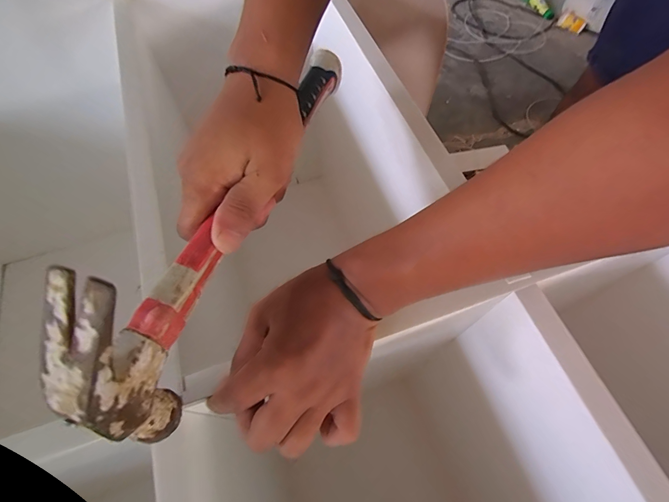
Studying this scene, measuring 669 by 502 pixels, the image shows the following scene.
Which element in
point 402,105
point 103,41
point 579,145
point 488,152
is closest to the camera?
point 579,145

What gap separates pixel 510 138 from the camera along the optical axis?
3.552ft

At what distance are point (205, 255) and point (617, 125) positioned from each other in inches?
8.36

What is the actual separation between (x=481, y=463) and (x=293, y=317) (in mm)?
644

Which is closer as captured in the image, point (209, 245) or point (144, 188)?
point (209, 245)

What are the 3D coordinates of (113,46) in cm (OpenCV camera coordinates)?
(-35.9, -33.1, 56.4)

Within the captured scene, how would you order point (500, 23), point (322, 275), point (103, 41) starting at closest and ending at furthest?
1. point (322, 275)
2. point (103, 41)
3. point (500, 23)

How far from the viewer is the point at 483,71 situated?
1267 millimetres

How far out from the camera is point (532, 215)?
6.68 inches

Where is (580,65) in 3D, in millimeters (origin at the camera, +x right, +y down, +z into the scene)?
(874, -658, 1235)

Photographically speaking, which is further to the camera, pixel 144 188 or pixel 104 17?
pixel 104 17

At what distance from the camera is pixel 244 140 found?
0.202 meters

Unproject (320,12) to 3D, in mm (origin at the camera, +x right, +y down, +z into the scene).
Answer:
(-10, -167, 244)

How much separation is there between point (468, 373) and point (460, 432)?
0.124 metres

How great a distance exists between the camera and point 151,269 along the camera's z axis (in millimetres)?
325

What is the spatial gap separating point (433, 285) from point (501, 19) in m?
1.660

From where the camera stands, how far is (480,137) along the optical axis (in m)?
1.085

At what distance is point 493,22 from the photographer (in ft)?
4.616

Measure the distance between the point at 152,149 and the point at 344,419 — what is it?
31.2 cm

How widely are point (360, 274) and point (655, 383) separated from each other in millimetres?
574

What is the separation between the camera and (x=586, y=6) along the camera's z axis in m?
1.327

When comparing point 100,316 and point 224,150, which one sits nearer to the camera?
point 100,316

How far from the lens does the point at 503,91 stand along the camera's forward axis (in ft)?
3.871
